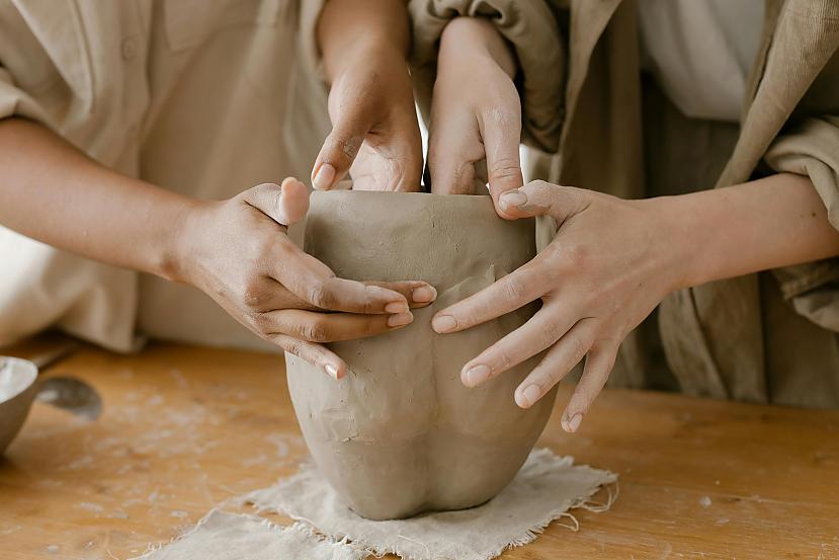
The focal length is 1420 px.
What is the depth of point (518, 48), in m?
1.121
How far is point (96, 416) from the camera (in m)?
1.211
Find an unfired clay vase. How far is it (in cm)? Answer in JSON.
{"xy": [414, 365], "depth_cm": 95.1}
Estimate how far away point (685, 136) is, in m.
1.263
